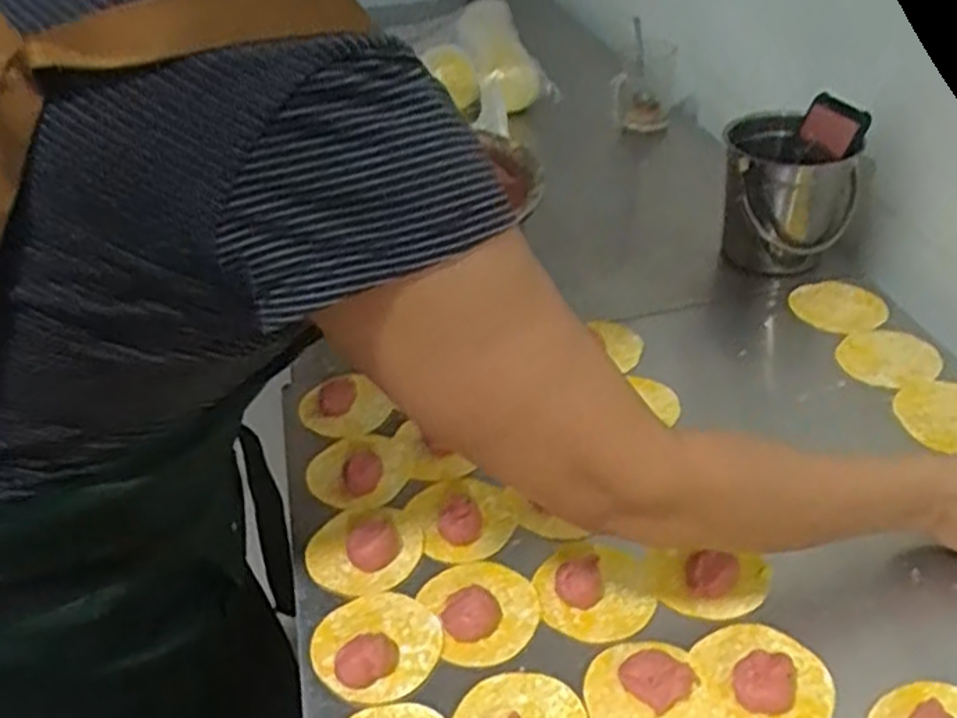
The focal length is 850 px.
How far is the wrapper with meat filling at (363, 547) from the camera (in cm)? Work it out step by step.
Endpoints: (304, 553), (422, 553)
True span ≈ 8.9 cm
Span in pixels = 422 - 304 = 118 px
Distance = focal length * true span / span in pixels = 850 * 8.9 / 118 = 64.1 cm
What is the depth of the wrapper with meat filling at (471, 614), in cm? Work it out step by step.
Endpoints: (416, 599), (538, 599)
True span ≈ 8.4 cm
Span in pixels = 538 - 416 = 122 px
Distance = focal length * true span / span in pixels = 850 * 8.4 / 122 = 58.5 cm
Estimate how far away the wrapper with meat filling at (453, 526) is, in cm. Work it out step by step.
Endpoints: (423, 552), (511, 512)
True span ≈ 7.4 cm
Span in pixels = sqrt((511 - 423)^2 + (552 - 512)^2) = 97 px
Distance = focal length * true span / span in pixels = 850 * 7.4 / 97 = 64.8 cm
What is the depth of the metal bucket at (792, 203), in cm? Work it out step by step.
Endpoints: (792, 112), (792, 275)
True span ≈ 17.0 cm
Span in pixels = 275 - 112 = 163 px
Distance = focal length * true span / span in pixels = 850 * 17.0 / 163 = 88.7 cm
